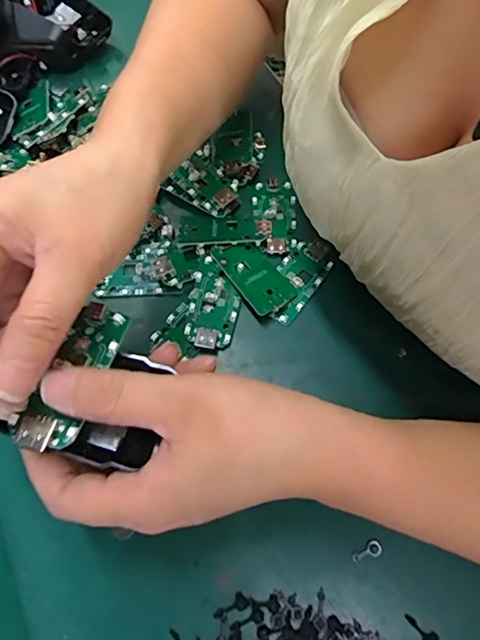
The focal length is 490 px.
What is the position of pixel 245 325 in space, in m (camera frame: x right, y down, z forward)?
(0.004, 0.003, 0.314)

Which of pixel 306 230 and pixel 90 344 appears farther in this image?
pixel 306 230

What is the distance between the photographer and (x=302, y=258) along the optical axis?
0.33 m

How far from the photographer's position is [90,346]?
216mm

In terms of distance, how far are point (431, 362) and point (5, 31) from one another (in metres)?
0.40

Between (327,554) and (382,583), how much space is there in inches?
1.18

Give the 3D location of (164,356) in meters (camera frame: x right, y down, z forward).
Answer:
(-0.034, 0.016, 0.230)

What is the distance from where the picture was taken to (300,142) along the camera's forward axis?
205 millimetres

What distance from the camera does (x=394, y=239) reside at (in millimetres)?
196

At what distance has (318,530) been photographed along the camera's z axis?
26.5 cm

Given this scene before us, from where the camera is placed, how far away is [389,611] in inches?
9.81

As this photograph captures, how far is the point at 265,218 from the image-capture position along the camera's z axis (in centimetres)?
34.0

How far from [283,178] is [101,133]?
0.17 meters

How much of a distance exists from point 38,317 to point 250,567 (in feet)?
0.55

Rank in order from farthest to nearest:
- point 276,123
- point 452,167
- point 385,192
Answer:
point 276,123, point 385,192, point 452,167

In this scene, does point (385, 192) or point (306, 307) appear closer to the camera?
point (385, 192)

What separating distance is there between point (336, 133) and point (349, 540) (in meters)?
0.20

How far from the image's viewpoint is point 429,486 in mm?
194

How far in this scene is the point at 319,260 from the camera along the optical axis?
0.32m

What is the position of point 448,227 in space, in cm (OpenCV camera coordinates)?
(7.6, -3.4, 17.2)

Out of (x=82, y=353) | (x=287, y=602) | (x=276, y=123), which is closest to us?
(x=82, y=353)

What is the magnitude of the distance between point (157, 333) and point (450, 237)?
192 millimetres
